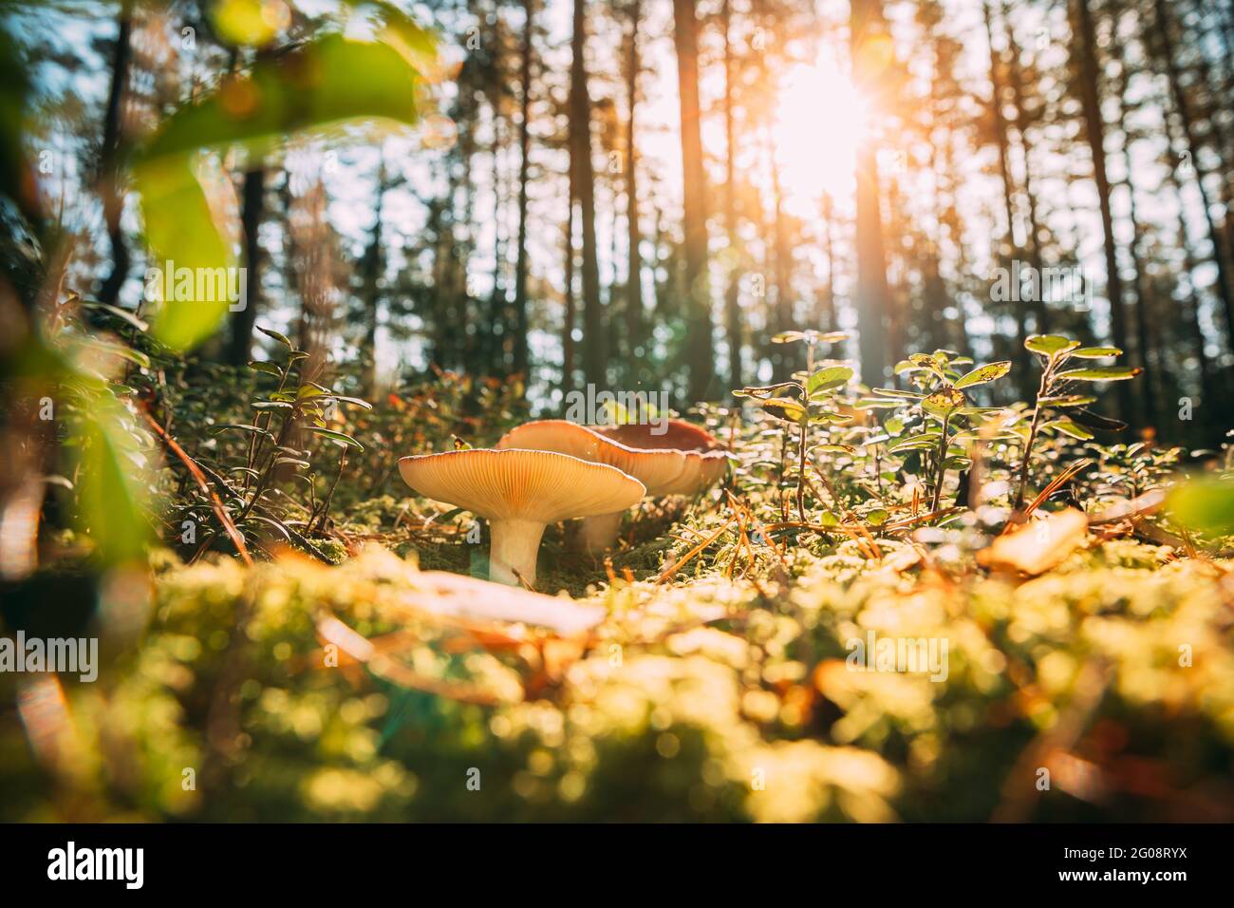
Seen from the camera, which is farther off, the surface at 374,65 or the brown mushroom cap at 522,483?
brown mushroom cap at 522,483
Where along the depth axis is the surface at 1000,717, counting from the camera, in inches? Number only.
6
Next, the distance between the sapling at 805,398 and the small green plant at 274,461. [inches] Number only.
8
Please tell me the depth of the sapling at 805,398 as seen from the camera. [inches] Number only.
11
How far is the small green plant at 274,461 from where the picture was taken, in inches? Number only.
11
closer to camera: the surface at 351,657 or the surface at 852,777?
surface at 852,777
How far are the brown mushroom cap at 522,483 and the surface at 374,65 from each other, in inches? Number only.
8
